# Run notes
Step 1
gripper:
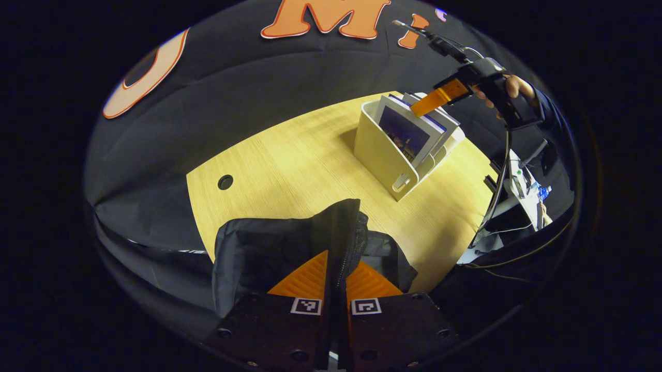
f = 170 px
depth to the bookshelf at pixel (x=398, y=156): 34 centimeters
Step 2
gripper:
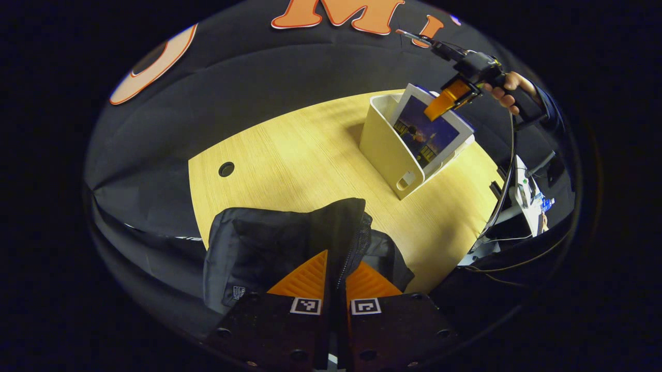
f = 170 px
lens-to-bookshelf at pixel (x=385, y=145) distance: 38 centimeters
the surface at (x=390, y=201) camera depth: 43 centimeters
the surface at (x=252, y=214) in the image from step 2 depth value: 34 centimeters
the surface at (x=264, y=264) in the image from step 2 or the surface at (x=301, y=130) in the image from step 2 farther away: the surface at (x=301, y=130) in the image from step 2
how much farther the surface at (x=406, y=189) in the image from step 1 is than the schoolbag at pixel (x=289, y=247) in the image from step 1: 6 centimeters
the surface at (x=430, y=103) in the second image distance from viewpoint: 23 centimeters
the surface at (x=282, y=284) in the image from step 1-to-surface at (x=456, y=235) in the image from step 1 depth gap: 31 centimeters
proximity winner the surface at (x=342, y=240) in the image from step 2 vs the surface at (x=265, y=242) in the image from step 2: the surface at (x=342, y=240) in the image from step 2
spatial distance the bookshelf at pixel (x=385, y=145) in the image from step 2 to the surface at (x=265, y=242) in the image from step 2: 38 centimeters
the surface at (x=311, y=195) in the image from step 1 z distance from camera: 44 centimeters
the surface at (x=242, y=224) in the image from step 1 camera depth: 34 centimeters
